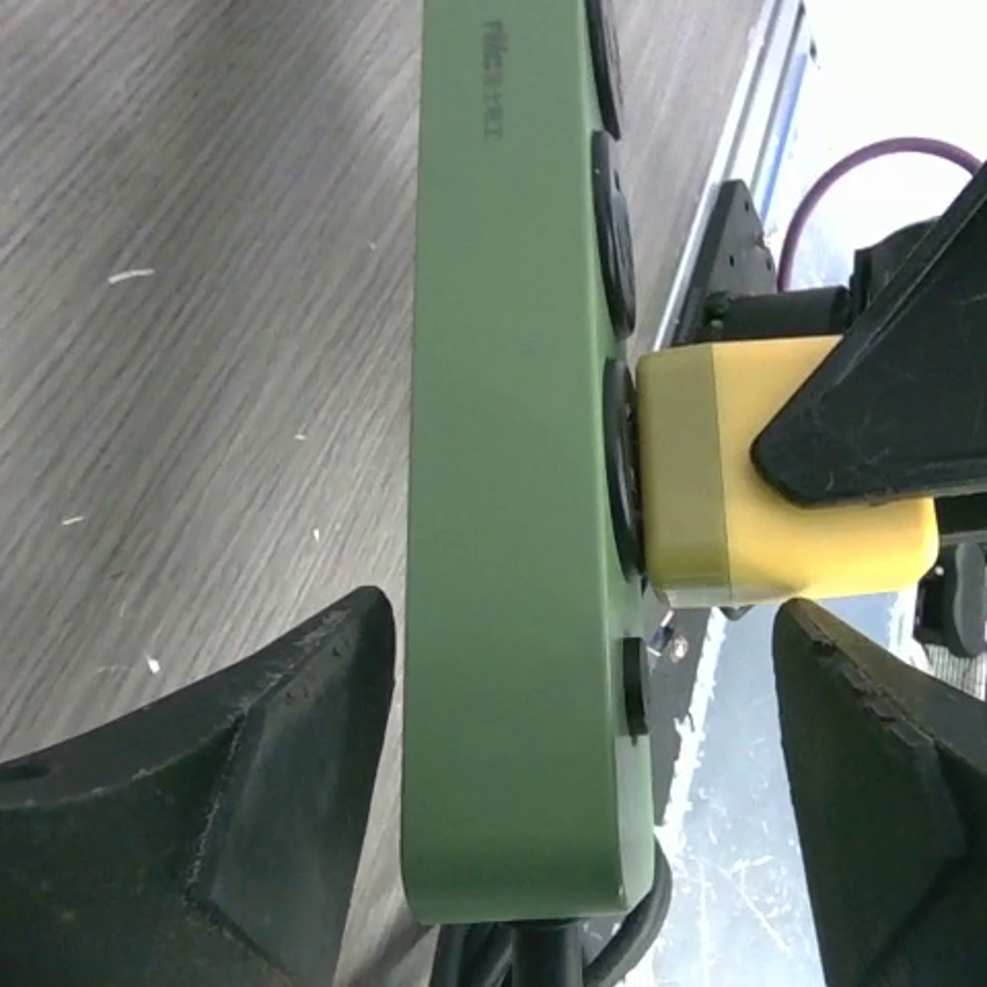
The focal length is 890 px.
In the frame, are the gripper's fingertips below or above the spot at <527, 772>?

In the frame, the gripper's fingertips are above the spot at <527, 772>.

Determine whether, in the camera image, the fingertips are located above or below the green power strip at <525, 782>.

In the camera image, the fingertips are above the green power strip at <525, 782>.

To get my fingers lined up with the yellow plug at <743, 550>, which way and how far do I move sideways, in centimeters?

2.5 cm to the right.

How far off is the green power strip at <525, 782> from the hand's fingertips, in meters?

0.043 m in a straight line.

